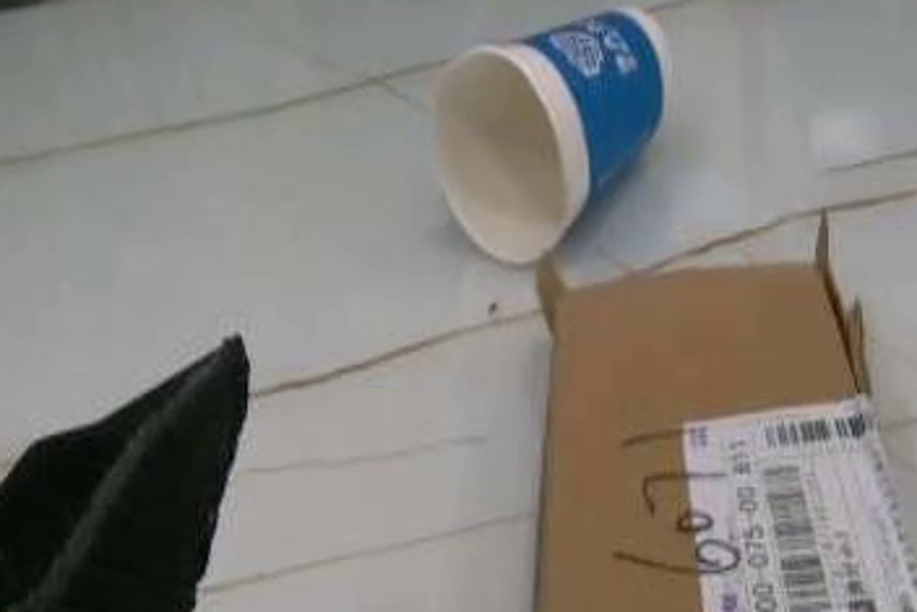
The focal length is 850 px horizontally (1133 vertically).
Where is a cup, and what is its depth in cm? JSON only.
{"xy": [545, 131], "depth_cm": 39.9}
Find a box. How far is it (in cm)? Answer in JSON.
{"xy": [751, 610], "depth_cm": 21.3}
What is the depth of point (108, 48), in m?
0.794
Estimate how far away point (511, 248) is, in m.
0.417
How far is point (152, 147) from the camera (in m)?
0.603
